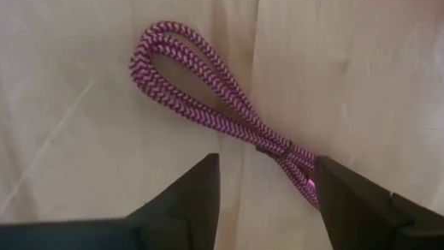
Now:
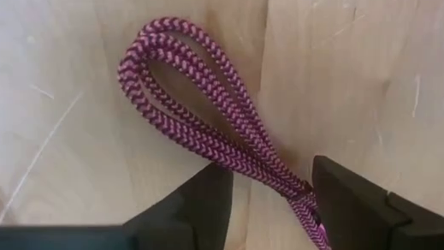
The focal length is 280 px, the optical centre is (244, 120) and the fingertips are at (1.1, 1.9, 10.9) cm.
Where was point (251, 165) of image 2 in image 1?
[242, 130]
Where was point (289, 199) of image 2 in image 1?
[277, 159]
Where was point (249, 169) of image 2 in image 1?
[241, 133]
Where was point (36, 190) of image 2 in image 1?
[52, 159]
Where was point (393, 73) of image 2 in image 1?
[350, 54]
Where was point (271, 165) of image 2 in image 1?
[258, 128]
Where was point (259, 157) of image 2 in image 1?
[248, 123]
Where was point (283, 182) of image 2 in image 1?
[271, 142]
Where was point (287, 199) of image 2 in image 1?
[276, 158]
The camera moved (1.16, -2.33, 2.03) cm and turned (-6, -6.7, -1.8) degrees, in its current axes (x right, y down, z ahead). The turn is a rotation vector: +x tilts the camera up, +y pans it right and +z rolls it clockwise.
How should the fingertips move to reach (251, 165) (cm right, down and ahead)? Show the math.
Same point in image 1: (242, 130)
Lens distortion: small
Corrected for the turn = (242, 130) rotated by (6, 6.7, 1.8) degrees = (275, 101)
Parallax in y = 101 − 165 = -64 px
Pixels from centre = 101 − 120 = -19 px
Depth = (focal length × move down − pixels from centre × move ahead) ÷ parallax = (280 × (-2.33) − (-19) × 2.03) ÷ (-64) = (-652.4 − (-38.57)) ÷ (-64) = -613.83 ÷ (-64) = 9.6 cm
Right of the camera = (x − centre x) × depth ÷ focal length = (251 − 244) × 9.6 ÷ 280 = 0.2 cm
Down from the camera = (y − centre y) × depth ÷ focal length = (165 − 120) × 9.6 ÷ 280 = 1.5 cm
Offset = (right, down, depth) − fingertips = (0.2, 1.5, 9.6) − (1.1, 1.9, 10.9) = (-0.9, -0.4, -1.3) cm
Would the fingertips close on that exact spot? yes
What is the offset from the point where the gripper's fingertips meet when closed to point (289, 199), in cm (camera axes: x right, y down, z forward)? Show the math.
Same point in image 1: (277, 159)
Lens distortion: small
Corrected for the turn = (277, 159) rotated by (6, 6.7, 1.8) degrees = (310, 131)
Parallax in y = 131 − 199 = -68 px
Pixels from centre = 131 − 120 = 11 px
Depth = (focal length × move down − pixels from centre × move ahead) ÷ parallax = (280 × (-2.33) − 11 × 2.03) ÷ (-68) = (-652.4 − 22.33) ÷ (-68) = -674.73 ÷ (-68) = 9.9 cm
Right of the camera = (x − centre x) × depth ÷ focal length = (289 − 244) × 9.9 ÷ 280 = 1.6 cm
Down from the camera = (y − centre y) × depth ÷ focal length = (199 − 120) × 9.9 ÷ 280 = 2.8 cm
Offset = (right, down, depth) − fingertips = (1.6, 2.8, 9.9) − (1.1, 1.9, 10.9) = (0.5, 0.9, -1.0) cm
Would the fingertips close on that exact spot? yes
